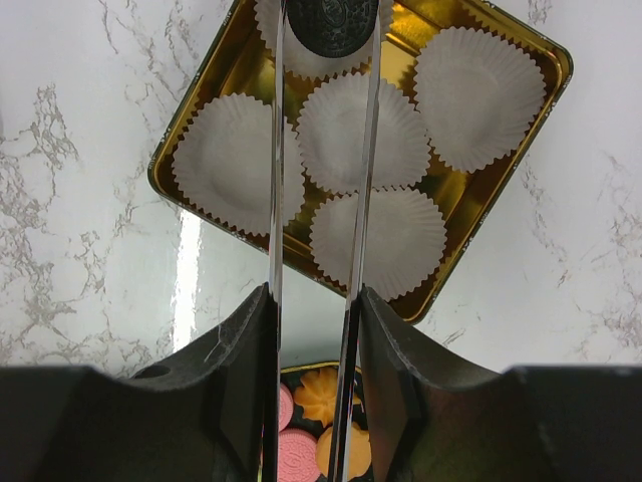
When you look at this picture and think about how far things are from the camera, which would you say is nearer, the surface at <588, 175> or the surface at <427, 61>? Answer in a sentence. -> Depth-wise, of the surface at <588, 175> and the surface at <427, 61>, the nearer is the surface at <427, 61>.
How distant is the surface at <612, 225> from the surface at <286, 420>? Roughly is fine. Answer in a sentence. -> Between the surface at <286, 420> and the surface at <612, 225>, the distance is 260 mm.
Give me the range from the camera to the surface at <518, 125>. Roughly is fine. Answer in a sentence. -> In this image, the depth of the surface at <518, 125> is roughly 217 mm.
